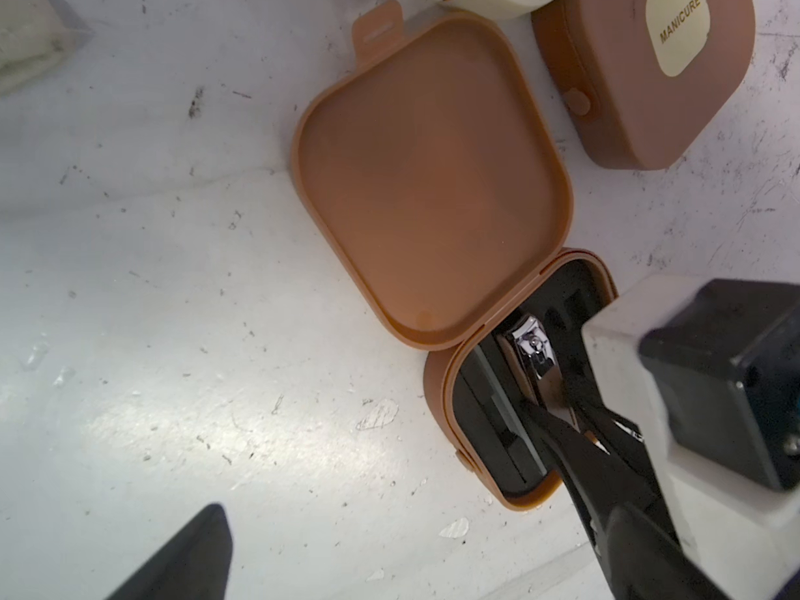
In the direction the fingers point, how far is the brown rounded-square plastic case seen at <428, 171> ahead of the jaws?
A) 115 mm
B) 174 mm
A

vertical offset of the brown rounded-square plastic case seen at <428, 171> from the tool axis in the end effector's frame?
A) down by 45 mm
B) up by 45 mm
B

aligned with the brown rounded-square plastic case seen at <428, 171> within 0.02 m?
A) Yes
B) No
B

